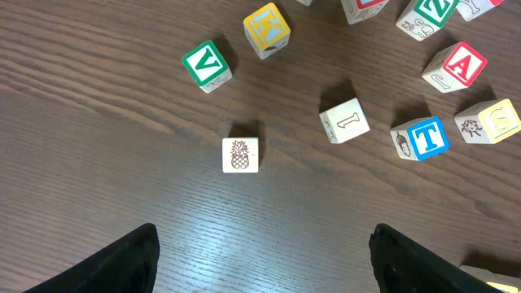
Suppose the robot is aiming for the blue-lettered cube @ (420, 139) but is positioned above the yellow-topped cube @ (266, 28) by mistake. To fix this, should it move left or right?
Right
If the picture were mirrored horizontally, on which side of the blue-lettered cube @ (420, 139) would the pineapple block @ (241, 146) show up, right or left?
Right
If fog creeps into the image from the bottom edge, which of the yellow-topped cube @ (266, 28) or the pineapple block @ (241, 146) is swallowed first?
The pineapple block
